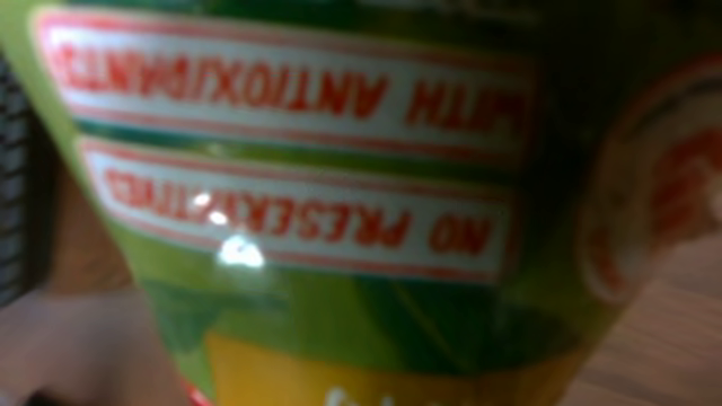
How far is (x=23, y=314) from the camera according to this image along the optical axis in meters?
0.54

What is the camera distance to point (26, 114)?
18.68 inches

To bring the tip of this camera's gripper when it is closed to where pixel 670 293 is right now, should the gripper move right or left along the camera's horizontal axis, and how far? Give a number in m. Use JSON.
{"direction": "right", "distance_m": 0.212}

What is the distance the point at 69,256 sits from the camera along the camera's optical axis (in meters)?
0.50

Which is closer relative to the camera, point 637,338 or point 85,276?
point 637,338

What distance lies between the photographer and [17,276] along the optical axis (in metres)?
0.47

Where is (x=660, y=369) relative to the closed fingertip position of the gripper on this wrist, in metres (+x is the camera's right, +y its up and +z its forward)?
(0.206, -0.079, 0.151)

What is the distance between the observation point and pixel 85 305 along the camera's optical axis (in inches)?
18.97

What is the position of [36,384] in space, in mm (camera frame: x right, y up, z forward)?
(-458, -261, 518)

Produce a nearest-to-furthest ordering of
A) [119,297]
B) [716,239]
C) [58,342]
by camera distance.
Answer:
[716,239], [119,297], [58,342]

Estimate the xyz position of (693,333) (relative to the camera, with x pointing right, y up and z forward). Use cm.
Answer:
(22.2, -8.7, 24.0)

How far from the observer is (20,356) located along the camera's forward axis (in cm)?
53.5

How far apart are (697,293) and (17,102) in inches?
28.43

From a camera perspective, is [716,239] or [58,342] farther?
[58,342]

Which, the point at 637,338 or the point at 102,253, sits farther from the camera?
the point at 102,253

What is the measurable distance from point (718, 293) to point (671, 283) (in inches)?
0.93

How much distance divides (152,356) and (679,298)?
20.10 inches

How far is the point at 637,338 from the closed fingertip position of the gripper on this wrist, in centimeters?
25.7

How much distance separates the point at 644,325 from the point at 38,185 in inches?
27.18

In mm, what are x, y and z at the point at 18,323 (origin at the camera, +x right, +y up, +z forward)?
(-505, -181, 540)

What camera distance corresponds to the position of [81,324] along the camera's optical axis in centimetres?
48.4

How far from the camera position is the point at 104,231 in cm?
47.2

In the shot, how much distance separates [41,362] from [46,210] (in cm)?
21.6

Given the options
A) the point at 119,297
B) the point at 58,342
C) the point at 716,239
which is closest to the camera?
the point at 716,239

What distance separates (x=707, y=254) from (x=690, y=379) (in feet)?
0.27

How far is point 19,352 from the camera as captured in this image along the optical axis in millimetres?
536
